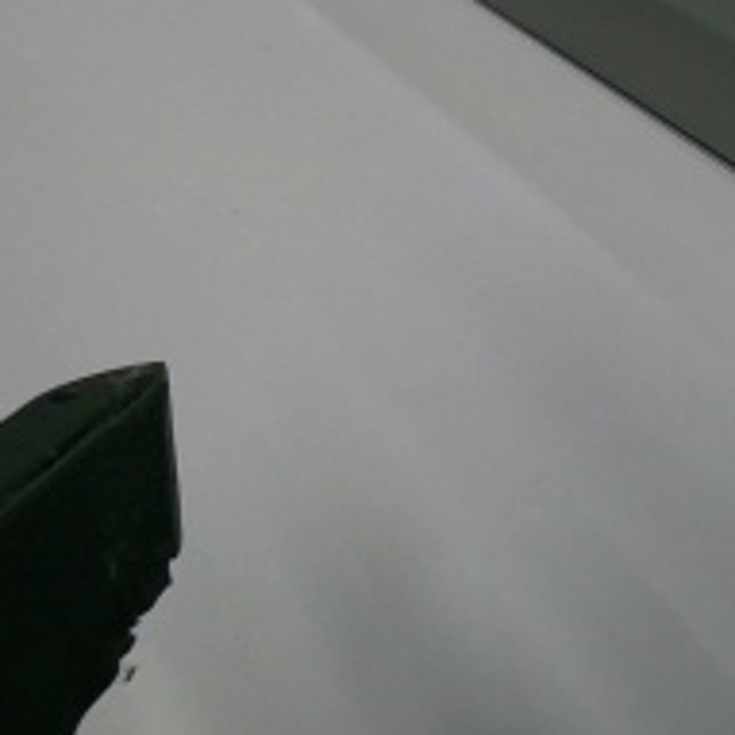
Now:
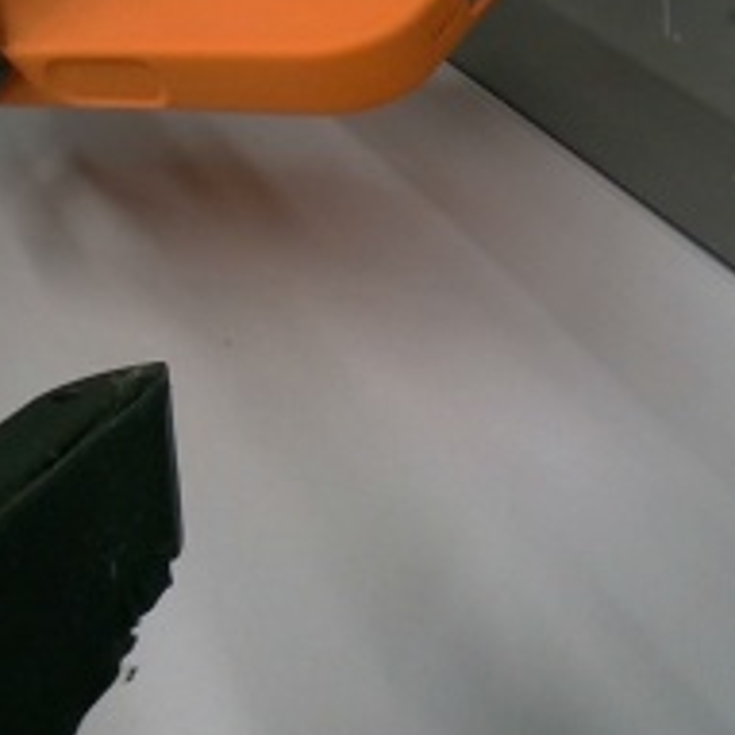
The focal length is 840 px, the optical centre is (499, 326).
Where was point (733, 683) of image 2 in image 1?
[696, 497]
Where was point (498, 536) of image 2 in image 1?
[474, 374]
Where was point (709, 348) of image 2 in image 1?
[682, 218]
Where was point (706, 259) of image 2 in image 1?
[680, 144]
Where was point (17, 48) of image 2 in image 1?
moved
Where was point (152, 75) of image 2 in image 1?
moved
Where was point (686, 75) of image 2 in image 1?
out of view
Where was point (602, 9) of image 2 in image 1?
out of view
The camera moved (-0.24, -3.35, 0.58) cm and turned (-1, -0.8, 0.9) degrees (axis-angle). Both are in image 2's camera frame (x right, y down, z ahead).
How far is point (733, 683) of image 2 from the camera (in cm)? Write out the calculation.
In image 1: (696, 497)
Lens distortion: small
Corrected for the turn = (696, 497) rotated by (1, 0.8, -0.9) degrees = (710, 479)
Disparity in y = 479 - 683 = -204 px
Pixels from centre = 479 - 326 = 153 px
Depth = (focal length * move down - pixels from centre * move ahead) / disparity = (840 * (-3.35) - 153 * 0.58) / (-204) = (-2814 - 88.74) / (-204) = -2902.74 / (-204) = 14.2 cm
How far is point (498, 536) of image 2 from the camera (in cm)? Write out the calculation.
In image 1: (474, 374)
Lens distortion: small
Corrected for the turn = (474, 374) rotated by (1, 0.8, -0.9) degrees = (486, 360)
Disparity in y = 360 - 536 = -176 px
Pixels from centre = 360 - 326 = 34 px
Depth = (focal length * move down - pixels from centre * move ahead) / disparity = (840 * (-3.35) - 34 * 0.58) / (-176) = (-2814 - 19.72) / (-176) = -2833.72 / (-176) = 16.1 cm
